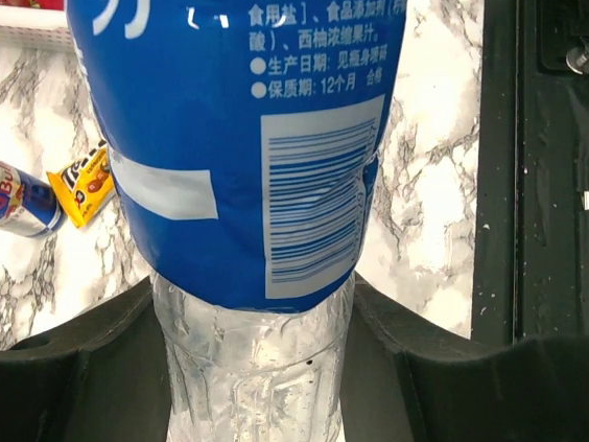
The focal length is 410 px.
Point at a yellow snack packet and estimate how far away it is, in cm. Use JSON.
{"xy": [83, 186], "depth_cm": 36.5}
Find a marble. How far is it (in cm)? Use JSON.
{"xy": [16, 102], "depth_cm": 43.1}
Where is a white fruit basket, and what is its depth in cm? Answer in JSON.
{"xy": [34, 27], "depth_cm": 32.4}
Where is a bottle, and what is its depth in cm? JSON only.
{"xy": [241, 74], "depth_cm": 5.0}
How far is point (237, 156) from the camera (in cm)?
5.7
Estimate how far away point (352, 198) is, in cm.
6.8
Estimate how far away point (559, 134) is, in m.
0.357
